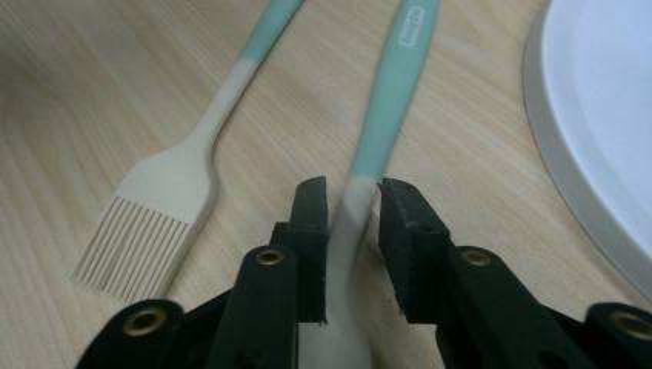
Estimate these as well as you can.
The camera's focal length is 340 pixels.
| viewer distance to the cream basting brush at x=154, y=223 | 11.0 cm |
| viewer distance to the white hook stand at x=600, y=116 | 11.6 cm |
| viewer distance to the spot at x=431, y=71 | 13.8 cm |
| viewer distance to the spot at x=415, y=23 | 13.8 cm |
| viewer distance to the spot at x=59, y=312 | 10.4 cm |
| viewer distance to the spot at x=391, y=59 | 13.2 cm |
